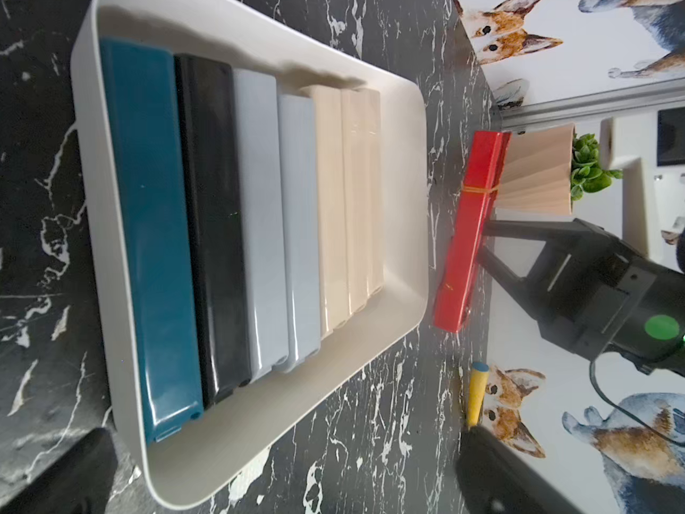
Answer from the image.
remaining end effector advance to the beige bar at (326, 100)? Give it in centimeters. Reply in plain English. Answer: In the pointing direction, the distance still to close between the jaws and the beige bar at (326, 100) is 14.2 cm.
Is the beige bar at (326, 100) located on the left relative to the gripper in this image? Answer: No.
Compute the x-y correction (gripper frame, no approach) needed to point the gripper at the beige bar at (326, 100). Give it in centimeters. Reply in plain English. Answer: The in-plane displacement from the gripper axis to the beige bar at (326, 100) amounts to 2.0 cm to the right and 6.6 cm up.
